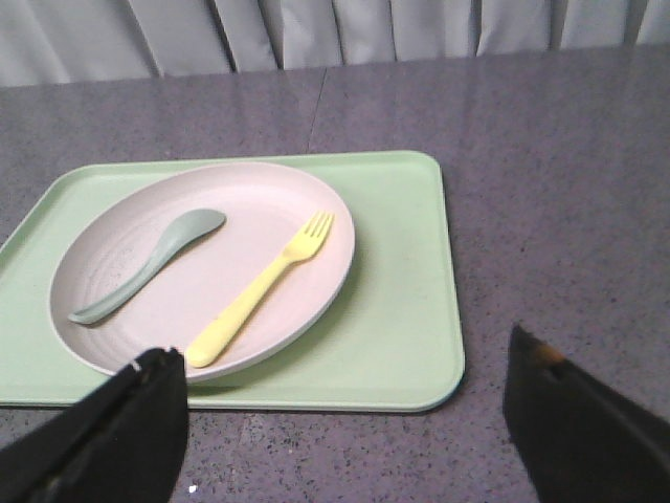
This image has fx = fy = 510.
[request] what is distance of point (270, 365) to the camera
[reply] 0.339 m
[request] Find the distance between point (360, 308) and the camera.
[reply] 0.366 m
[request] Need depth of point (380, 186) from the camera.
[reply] 0.469 m
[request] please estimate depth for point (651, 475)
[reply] 0.065 m
